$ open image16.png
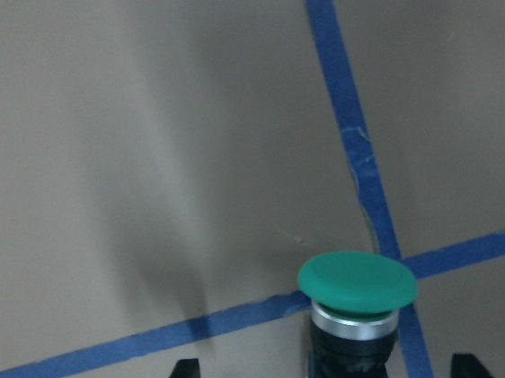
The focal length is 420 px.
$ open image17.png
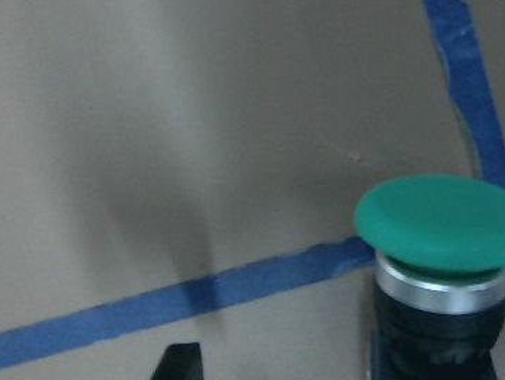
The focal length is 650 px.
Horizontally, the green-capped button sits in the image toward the right.
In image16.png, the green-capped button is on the right.
